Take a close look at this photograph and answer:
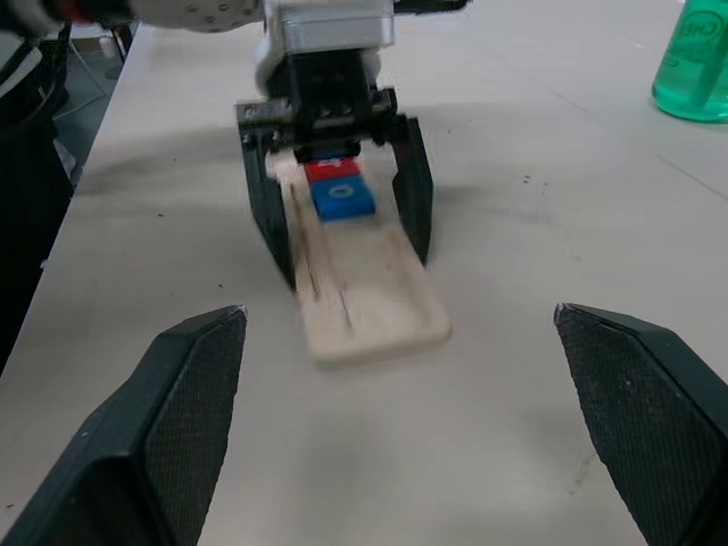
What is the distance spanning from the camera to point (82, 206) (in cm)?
27.7

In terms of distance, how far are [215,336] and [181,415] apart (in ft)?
0.06

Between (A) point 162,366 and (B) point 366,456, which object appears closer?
(A) point 162,366

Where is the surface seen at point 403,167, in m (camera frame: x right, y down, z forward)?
(0.023, -0.054, 0.233)

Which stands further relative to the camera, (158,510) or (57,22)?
(57,22)

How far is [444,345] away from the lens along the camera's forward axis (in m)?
0.18

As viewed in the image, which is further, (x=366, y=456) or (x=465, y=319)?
(x=465, y=319)

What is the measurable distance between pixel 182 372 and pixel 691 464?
7.4 cm

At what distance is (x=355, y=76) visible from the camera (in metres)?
0.20

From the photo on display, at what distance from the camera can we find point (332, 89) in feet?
0.67

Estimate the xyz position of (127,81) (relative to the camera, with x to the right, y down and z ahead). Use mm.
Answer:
(-231, -192, 444)

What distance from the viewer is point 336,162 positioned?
0.28 meters

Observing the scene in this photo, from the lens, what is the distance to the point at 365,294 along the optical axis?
0.675ft

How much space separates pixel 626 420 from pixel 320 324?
0.433ft

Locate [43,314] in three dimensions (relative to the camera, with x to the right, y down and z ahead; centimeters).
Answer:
(-14.8, 2.0, 20.8)

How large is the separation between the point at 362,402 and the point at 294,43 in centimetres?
13.5

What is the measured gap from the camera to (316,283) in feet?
0.69

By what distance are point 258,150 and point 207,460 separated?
161 mm

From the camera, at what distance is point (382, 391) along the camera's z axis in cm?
16.8

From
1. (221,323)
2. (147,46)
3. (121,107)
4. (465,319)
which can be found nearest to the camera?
(221,323)

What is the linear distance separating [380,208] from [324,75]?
0.08 meters

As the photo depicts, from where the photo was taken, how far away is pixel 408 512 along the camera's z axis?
0.447 feet

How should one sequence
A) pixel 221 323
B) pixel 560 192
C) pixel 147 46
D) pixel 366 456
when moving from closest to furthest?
pixel 221 323 < pixel 366 456 < pixel 560 192 < pixel 147 46
